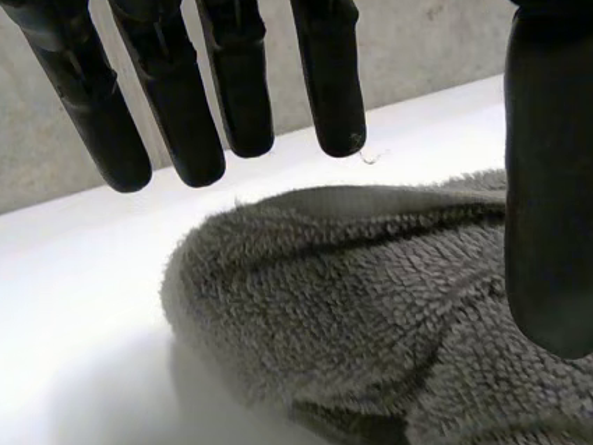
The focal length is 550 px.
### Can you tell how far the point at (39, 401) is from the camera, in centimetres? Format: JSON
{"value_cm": 26.4}

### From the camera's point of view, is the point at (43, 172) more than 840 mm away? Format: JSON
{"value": false}

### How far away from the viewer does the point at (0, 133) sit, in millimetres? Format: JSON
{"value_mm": 567}

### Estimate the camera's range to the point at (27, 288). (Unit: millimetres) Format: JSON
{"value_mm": 389}

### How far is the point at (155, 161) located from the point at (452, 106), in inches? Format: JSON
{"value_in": 14.8}

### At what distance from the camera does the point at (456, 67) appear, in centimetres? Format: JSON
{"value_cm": 80.5}

